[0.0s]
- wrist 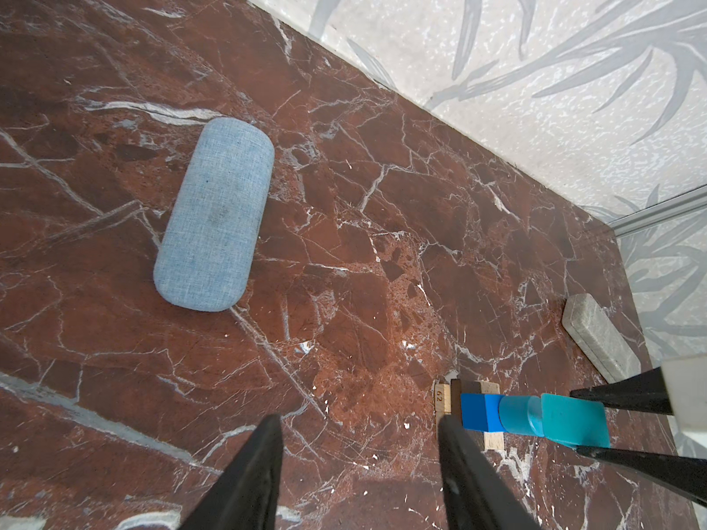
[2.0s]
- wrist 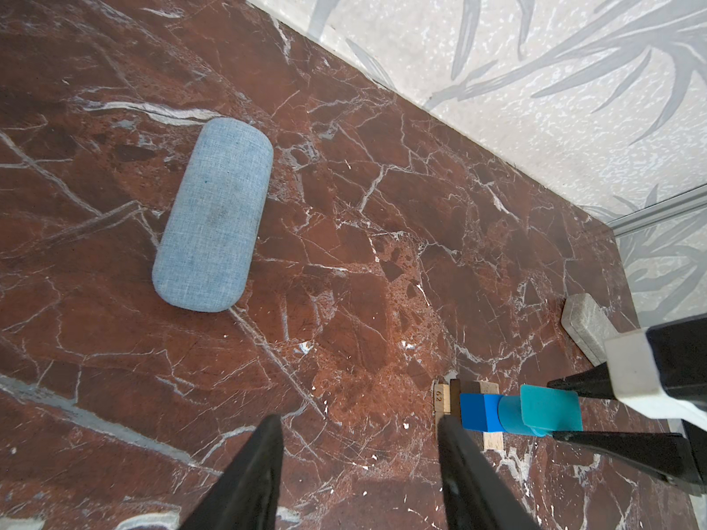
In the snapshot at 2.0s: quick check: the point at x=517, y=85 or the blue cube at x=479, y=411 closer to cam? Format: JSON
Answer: {"estimate": "blue cube at x=479, y=411"}
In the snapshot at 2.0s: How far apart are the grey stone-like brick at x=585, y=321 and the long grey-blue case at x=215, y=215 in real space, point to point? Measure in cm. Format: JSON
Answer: {"estimate_cm": 52.2}
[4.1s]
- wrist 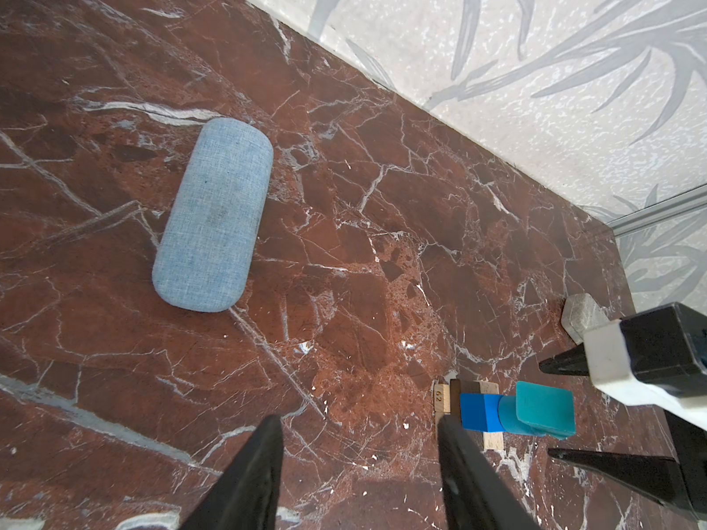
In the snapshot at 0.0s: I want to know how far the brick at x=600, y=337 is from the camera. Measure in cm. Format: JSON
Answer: {"estimate_cm": 45.0}
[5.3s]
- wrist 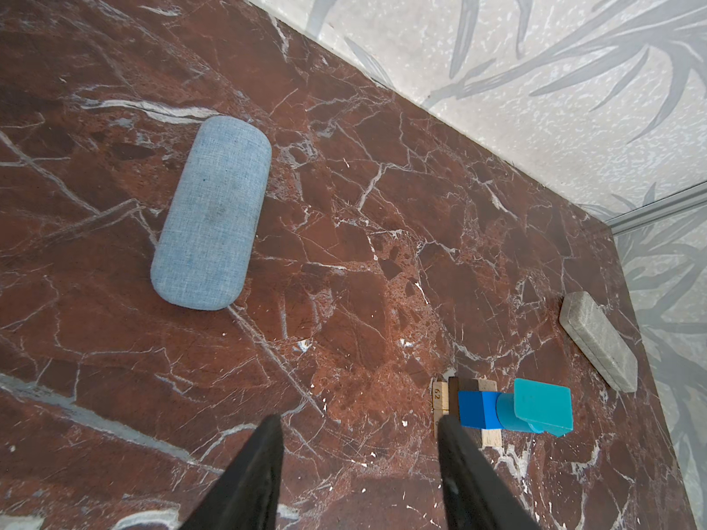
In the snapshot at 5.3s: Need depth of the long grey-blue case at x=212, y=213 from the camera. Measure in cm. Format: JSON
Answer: {"estimate_cm": 22.4}
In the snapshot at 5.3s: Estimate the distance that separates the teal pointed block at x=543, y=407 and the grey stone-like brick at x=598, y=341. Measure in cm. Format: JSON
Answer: {"estimate_cm": 31.1}
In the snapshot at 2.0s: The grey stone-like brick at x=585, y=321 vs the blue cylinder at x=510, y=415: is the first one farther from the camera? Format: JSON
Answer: {"estimate": true}
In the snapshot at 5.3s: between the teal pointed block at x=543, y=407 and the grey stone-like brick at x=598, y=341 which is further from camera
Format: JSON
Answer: {"estimate": "grey stone-like brick"}
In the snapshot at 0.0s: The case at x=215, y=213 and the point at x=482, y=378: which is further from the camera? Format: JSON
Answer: {"estimate": "point at x=482, y=378"}
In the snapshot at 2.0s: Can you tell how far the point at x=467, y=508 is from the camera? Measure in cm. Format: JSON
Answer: {"estimate_cm": 7.0}
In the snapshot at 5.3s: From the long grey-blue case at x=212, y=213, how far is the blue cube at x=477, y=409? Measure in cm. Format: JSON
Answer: {"estimate_cm": 27.5}
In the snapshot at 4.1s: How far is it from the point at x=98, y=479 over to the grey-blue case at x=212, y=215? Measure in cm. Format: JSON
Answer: {"estimate_cm": 16.6}
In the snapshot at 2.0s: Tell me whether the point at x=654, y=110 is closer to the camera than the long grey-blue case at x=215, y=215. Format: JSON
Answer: {"estimate": false}
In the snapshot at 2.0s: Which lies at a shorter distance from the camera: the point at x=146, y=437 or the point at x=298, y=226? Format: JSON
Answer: {"estimate": "point at x=146, y=437"}
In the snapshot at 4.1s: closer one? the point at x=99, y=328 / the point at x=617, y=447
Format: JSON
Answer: {"estimate": "point at x=99, y=328"}
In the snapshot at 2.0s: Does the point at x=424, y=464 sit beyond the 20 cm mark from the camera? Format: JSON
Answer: {"estimate": true}
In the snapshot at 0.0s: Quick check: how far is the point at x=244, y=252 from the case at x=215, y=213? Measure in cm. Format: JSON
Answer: {"estimate_cm": 3.3}
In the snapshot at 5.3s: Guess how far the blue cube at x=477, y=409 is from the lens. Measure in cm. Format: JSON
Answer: {"estimate_cm": 27.2}
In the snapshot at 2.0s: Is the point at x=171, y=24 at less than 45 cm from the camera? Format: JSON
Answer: {"estimate": true}
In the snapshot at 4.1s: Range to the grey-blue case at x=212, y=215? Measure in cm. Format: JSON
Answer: {"estimate_cm": 22.3}
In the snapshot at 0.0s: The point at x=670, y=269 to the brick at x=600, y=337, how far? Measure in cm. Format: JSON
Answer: {"estimate_cm": 37.9}
